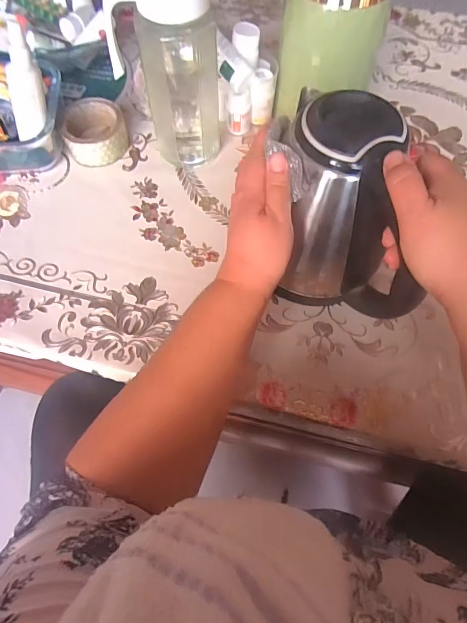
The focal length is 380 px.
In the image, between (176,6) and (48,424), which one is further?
(48,424)

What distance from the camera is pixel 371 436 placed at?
0.382 m

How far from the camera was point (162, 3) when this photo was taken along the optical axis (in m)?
0.376

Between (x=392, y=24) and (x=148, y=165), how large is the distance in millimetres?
531

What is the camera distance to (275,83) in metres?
0.523

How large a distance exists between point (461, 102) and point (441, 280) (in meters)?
0.510

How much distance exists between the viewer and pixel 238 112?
52.8cm

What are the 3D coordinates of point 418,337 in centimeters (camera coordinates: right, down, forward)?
(20.6, 2.9, 42.5)

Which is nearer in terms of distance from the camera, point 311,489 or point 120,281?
point 120,281

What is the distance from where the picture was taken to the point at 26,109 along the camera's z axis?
1.526 feet

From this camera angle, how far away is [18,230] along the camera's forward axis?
486 mm

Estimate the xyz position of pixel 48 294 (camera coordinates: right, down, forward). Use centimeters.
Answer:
(-21.6, -2.0, 44.5)

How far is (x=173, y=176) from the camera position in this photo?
52.3cm

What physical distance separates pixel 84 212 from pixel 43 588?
0.420 meters

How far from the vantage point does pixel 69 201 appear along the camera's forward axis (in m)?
0.507

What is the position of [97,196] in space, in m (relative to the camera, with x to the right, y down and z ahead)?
(-0.181, -0.152, 0.508)

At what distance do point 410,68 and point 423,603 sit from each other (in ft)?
2.397

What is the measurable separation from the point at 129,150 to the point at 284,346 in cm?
35.8

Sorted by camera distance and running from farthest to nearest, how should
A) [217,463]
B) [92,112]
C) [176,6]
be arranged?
[217,463], [92,112], [176,6]

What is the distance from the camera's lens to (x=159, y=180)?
0.521 metres

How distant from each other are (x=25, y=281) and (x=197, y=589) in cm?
40.1

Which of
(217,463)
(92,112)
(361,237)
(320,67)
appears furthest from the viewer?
(217,463)

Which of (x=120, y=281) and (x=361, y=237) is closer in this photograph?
(x=361, y=237)
